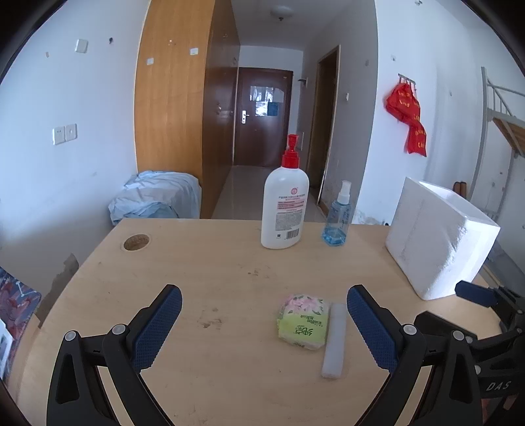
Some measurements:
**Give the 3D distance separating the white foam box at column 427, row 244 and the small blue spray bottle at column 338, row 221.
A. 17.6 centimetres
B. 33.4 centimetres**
A.

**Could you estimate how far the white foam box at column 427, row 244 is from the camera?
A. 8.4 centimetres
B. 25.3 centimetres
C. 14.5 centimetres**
B.

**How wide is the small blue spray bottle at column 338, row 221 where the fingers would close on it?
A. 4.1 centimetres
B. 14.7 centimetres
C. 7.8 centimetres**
A.

